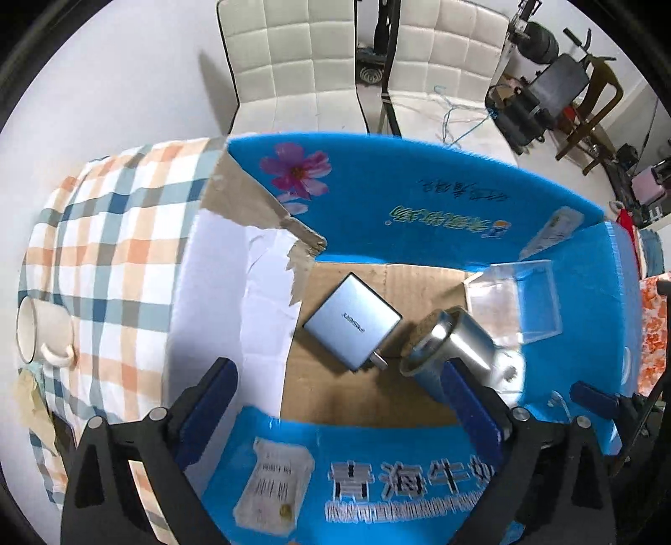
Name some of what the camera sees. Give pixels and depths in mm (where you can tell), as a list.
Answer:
- silver metal cylinder (455,348): 160 mm
- white mug (40,336)
- grey charger block (351,322): 191 mm
- clear plastic box (520,298)
- checked tablecloth (109,235)
- blue cardboard box (420,201): 173 mm

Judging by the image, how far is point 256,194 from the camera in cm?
16.8

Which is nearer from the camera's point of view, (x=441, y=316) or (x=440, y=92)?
(x=441, y=316)

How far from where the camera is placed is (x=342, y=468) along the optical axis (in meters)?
0.16

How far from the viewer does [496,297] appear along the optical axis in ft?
0.74

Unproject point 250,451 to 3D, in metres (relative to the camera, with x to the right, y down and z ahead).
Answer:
(-0.067, 0.129, 0.162)

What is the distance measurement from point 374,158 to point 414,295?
0.13 metres

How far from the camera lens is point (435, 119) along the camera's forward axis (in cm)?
65.9

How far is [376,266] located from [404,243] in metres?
0.04

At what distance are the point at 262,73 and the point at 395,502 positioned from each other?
1.00 meters

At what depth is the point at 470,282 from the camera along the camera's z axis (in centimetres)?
23.0

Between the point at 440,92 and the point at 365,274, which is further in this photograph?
the point at 440,92

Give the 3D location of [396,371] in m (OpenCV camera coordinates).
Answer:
(0.052, 0.076, 0.215)

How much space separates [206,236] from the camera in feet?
0.45

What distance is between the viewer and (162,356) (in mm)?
213

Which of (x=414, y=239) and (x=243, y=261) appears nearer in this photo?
(x=243, y=261)

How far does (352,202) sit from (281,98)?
31.19 inches

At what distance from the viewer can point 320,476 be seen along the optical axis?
151 mm
